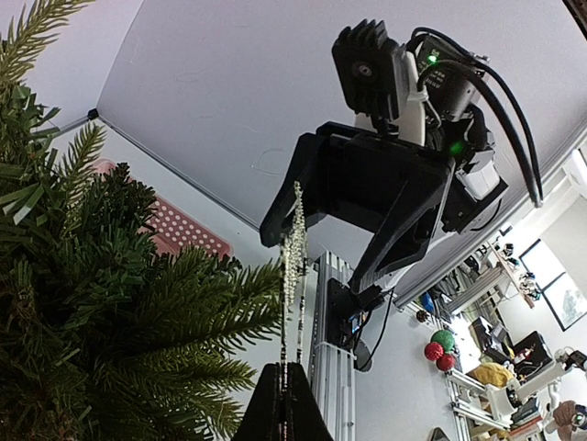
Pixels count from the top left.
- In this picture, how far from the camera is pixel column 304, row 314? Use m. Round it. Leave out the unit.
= 0.66
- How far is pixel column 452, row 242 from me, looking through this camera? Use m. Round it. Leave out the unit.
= 0.80
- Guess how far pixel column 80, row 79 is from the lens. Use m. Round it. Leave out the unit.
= 0.54
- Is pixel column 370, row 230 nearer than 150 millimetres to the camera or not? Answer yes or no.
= no
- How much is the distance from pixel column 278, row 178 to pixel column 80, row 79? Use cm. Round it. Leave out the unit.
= 53
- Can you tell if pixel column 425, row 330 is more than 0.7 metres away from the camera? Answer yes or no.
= yes
